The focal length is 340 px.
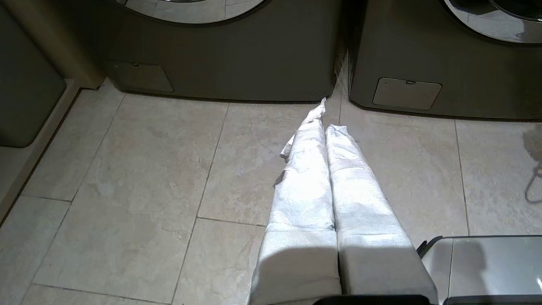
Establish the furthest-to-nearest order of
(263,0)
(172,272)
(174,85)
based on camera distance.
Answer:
1. (174,85)
2. (172,272)
3. (263,0)

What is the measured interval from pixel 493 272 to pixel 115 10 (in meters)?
0.938

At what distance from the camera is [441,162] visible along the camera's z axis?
918 mm

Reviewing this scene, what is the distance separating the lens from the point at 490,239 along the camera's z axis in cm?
55.3

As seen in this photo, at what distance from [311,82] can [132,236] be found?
0.627 meters

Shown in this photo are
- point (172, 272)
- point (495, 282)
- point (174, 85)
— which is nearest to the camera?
point (495, 282)

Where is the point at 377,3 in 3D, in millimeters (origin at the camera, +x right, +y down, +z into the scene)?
(231, -323, 720)

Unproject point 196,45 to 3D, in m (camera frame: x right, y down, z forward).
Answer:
(-0.189, -0.271, 0.875)

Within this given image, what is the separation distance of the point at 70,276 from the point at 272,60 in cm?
73.6

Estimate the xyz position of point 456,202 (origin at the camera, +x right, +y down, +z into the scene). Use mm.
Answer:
(482, 130, 855)

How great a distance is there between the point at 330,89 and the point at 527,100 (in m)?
0.537

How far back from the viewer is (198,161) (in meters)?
0.981

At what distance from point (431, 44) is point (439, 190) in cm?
37.7

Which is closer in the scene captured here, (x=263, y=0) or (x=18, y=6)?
(x=263, y=0)

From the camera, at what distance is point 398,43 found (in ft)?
2.566

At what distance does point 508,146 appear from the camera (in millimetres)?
926

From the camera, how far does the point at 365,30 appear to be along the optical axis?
2.598ft

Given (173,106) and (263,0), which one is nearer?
(263,0)

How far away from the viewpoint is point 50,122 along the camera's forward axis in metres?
1.035

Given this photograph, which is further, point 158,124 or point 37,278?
point 158,124

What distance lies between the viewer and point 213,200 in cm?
91.7

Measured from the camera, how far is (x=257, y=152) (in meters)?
0.979

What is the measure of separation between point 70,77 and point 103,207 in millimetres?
435
